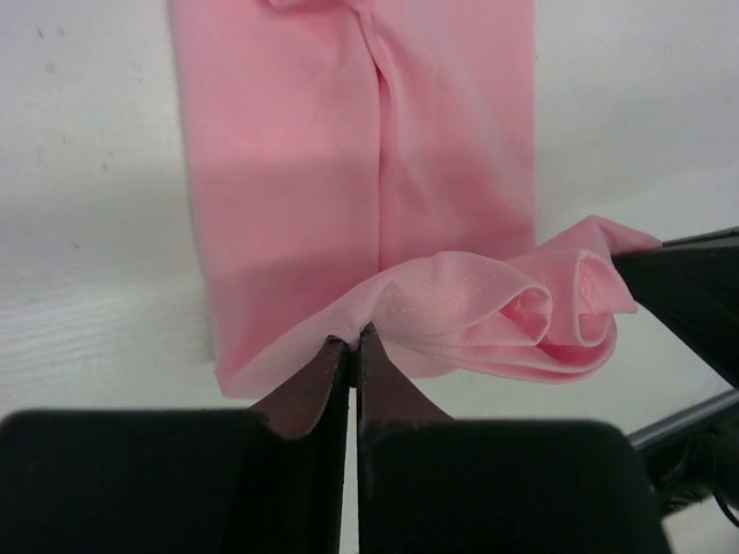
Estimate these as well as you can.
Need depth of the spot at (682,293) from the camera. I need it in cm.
19.5 cm.
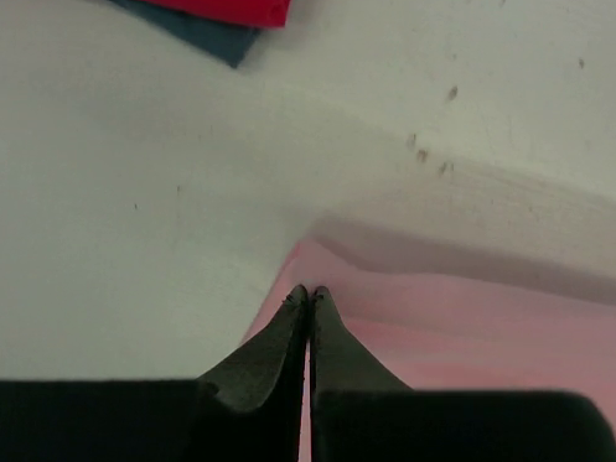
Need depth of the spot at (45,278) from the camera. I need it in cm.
30.9 cm.
